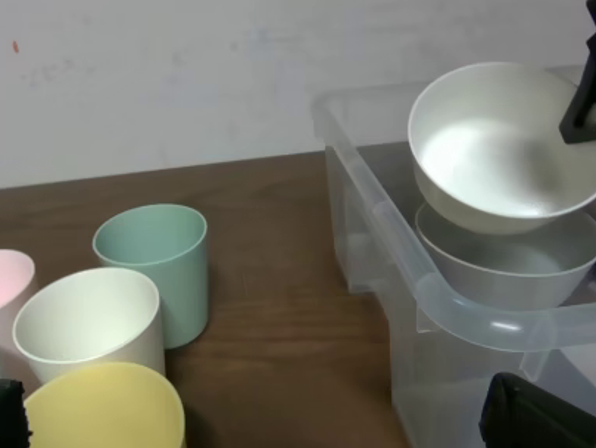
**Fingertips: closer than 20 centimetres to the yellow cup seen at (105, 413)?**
Yep.

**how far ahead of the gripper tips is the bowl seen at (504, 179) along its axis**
21.9 centimetres.

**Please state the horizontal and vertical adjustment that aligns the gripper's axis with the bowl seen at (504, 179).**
Right 16.7 centimetres, down 3.1 centimetres.

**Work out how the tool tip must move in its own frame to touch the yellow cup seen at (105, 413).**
Left 6.6 centimetres, down 10.4 centimetres, forward 9.5 centimetres.

